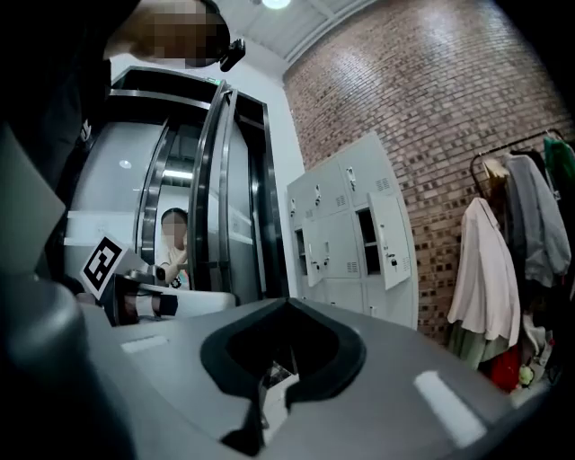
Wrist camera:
Q1. How far away does point column 328, row 167 sit from the point where this was shot? Tell me briefly.
A1. That's 98cm.

Q2. which one is more distant the open door @ column 393, row 238 or the lockers @ column 346, row 234
Tell me briefly.
A2. That's the lockers.

Q3. Can you tell how far point column 303, row 125 is from the camera? Tell me briefly.
A3. About 179cm.

Q4. Which one is more distant from the lens: point column 394, row 133 or point column 324, row 145? Tell me briefly.
A4. The farther one is point column 324, row 145.

